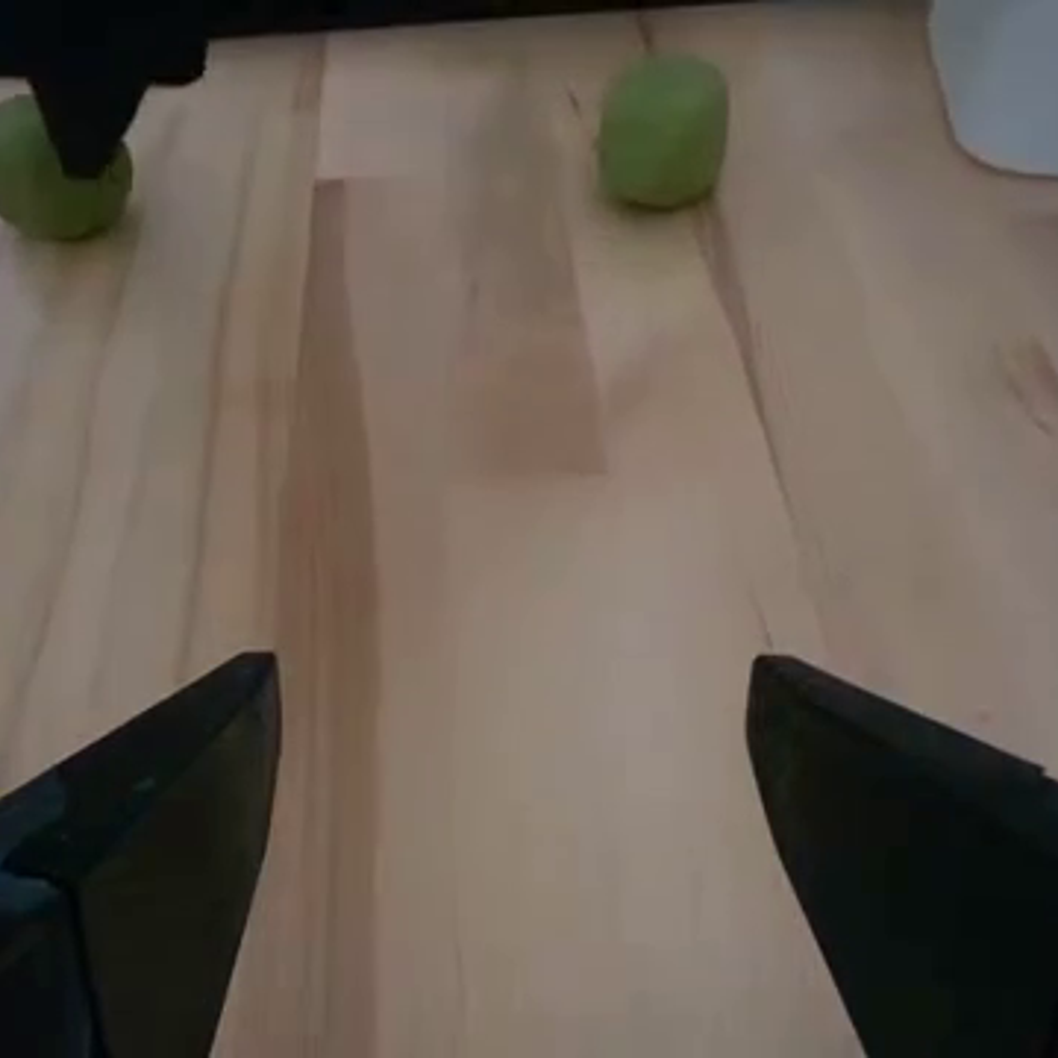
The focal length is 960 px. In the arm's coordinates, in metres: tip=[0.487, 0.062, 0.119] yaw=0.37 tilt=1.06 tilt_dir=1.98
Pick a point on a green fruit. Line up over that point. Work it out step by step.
Green fruit: pixel (63, 207)
Going straight down, the gripper lands at: (538, 984)
Offset right in the image ≈ -0.149 m
Offset up in the image ≈ 0.248 m
Image right, in the arm's axes = (cos(yaw), sin(yaw)) = (cos(0.37), sin(0.37)) = (0.932, 0.362)
Image up, in the arm's axes = (-sin(yaw), cos(yaw)) = (-0.362, 0.932)
Move = offset right * image right + offset up * image up = -0.149 * (0.932, 0.362) + 0.248 * (-0.362, 0.932) = (-0.229, 0.177) m
New position = tip + move = (0.487, 0.062) + (-0.229, 0.177) = (0.258, 0.239) m
Length of the move = sqrt((-0.229)^2 + 0.177^2) = 0.289 m
Already lined up (within 0.02 m)? 0.289 >= 0.02, so no
